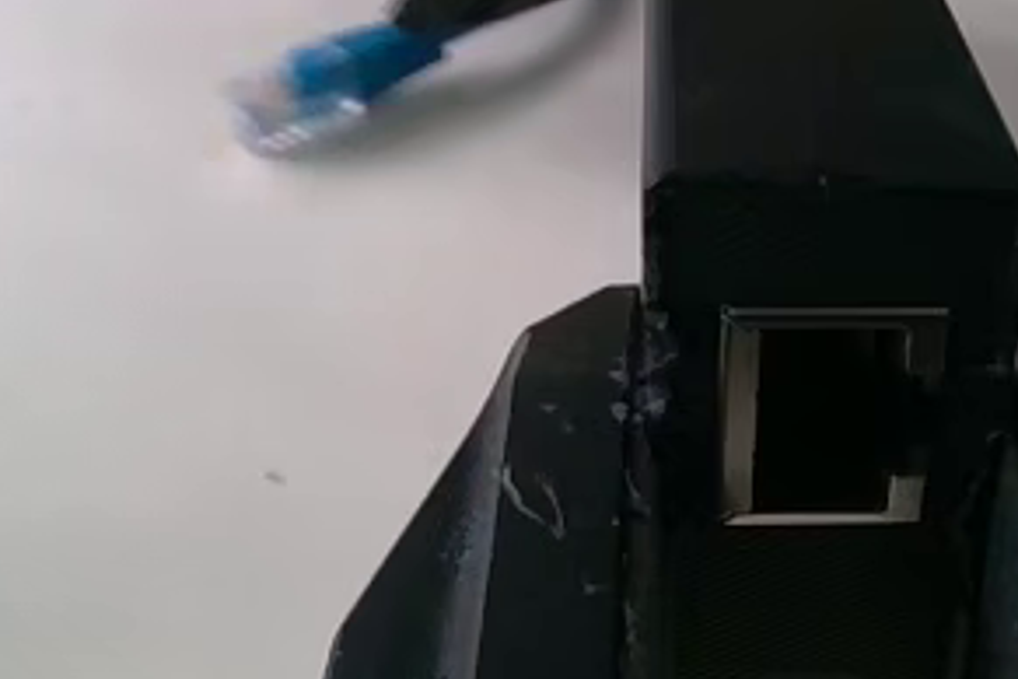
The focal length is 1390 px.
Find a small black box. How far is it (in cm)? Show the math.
Pixel: (841, 208)
Opposite edges: (641, 403), (1005, 410)
Span in the image = sqrt((1005 - 641)**2 + (410 - 403)**2) = 364 px
Real span ~ 2.0 cm
Depth = focal length * real span / span in the image = 1390 * 2.0 / 364 = 7.6 cm
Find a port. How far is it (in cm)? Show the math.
Pixel: (827, 390)
Opposite edges: (722, 418), (928, 418)
Span in the image = 928 - 722 = 206 px
Real span ~ 1.1 cm
Depth = focal length * real span / span in the image = 1390 * 1.1 / 206 = 7.4 cm
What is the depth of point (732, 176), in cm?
7.4
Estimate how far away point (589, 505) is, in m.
0.069
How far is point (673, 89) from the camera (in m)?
0.083
